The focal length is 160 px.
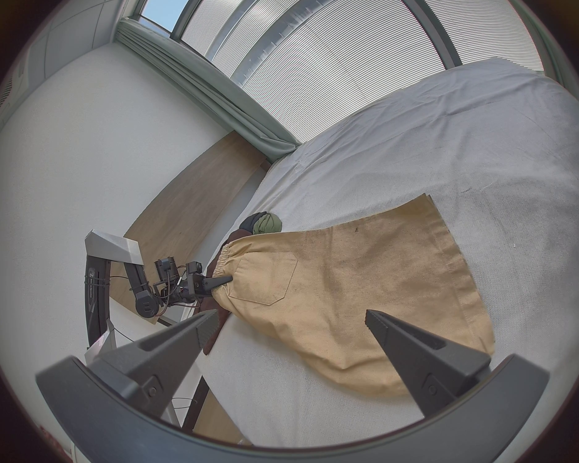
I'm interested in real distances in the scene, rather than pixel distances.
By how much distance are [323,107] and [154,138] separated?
48.14 inches

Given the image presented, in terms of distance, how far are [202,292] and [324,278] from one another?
264mm

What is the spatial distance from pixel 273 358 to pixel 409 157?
1.642ft

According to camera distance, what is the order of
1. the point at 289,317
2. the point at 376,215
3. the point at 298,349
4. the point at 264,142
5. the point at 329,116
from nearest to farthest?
the point at 298,349 < the point at 289,317 < the point at 376,215 < the point at 329,116 < the point at 264,142

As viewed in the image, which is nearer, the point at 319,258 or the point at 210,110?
the point at 319,258

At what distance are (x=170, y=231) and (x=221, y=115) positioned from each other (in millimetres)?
975

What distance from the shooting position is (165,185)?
0.84 metres

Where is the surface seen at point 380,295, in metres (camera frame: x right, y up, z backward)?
(0.121, -0.084, -0.187)

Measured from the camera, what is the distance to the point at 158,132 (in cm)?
83.5

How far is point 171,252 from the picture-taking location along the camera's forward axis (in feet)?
2.54

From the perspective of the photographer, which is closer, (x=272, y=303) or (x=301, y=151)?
(x=272, y=303)

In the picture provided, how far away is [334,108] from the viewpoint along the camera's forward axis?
95.5 centimetres

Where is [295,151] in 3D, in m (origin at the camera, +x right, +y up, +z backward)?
(0.046, 0.625, -1.170)

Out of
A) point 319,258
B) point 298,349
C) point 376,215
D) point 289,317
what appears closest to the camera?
point 298,349

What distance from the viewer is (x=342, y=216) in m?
0.34

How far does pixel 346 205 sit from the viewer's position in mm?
358

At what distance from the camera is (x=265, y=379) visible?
8.43 inches

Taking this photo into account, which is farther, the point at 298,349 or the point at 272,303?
the point at 272,303

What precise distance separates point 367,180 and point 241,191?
100.5 centimetres

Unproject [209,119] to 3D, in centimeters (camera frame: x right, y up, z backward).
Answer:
(-69.8, 97.6, -113.0)

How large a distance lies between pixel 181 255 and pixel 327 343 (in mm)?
917

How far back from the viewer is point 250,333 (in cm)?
31.2

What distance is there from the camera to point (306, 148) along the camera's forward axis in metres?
0.98
